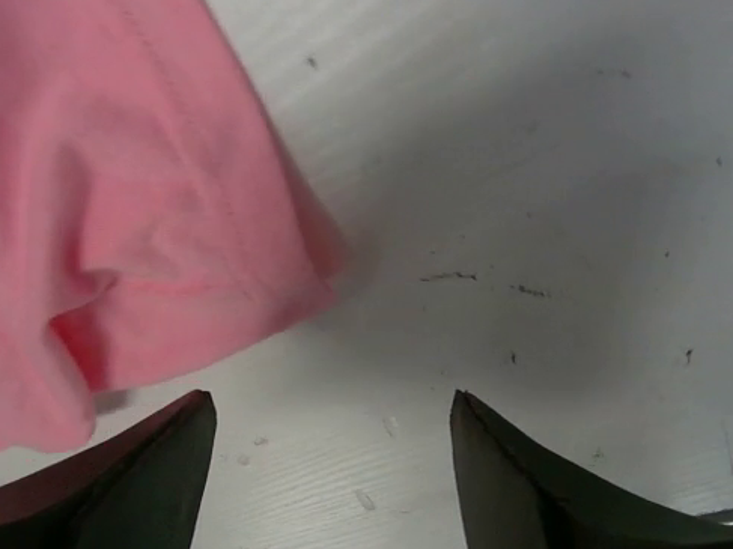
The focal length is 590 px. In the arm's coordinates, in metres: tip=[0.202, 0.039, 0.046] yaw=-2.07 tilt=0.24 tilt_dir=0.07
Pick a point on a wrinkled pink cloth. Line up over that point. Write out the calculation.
Wrinkled pink cloth: pixel (97, 220)
Where the gripper would land: (353, 317)
Error right in the image ≈ -0.070 m
Error up in the image ≈ 0.031 m
Image right, in the arm's axes = (cos(yaw), sin(yaw)) = (cos(-2.07), sin(-2.07)) = (-0.479, -0.878)
Image up, in the arm's axes = (-sin(yaw), cos(yaw)) = (0.878, -0.479)
Move = error right * image right + error up * image up = -0.070 * (-0.479, -0.878) + 0.031 * (0.878, -0.479) = (0.061, 0.047) m
New position = tip + move = (0.202, 0.039) + (0.061, 0.047) = (0.263, 0.086) m
Length of the move = sqrt(0.061^2 + 0.047^2) = 0.077 m
Lined up to begin with (within 0.02 m)? 0.077 >= 0.02, so no
